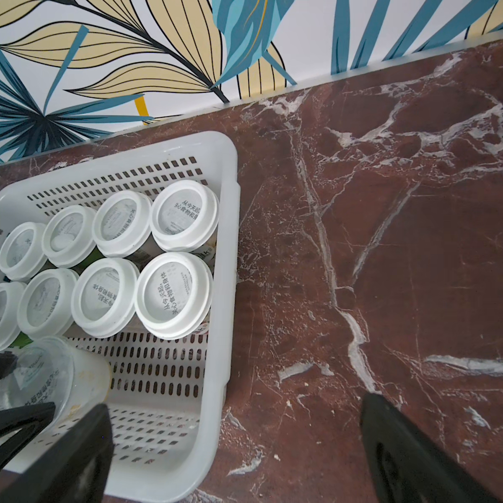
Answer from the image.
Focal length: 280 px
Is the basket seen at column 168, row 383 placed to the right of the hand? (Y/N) N.
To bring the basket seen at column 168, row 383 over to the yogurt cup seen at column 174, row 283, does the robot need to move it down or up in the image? Up.
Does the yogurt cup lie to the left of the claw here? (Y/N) Y.
